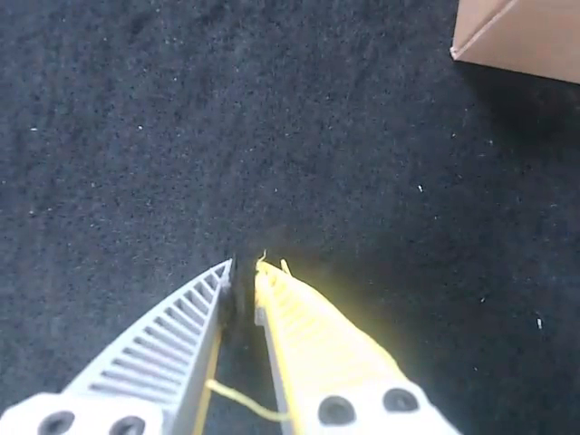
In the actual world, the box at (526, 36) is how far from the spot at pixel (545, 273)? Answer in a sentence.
Measured point to point, the box at (526, 36) and the spot at pixel (545, 273) are 8.3 centimetres apart.
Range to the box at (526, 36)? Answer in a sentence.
The depth of the box at (526, 36) is 13.7 centimetres.
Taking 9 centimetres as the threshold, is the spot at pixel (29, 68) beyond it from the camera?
yep
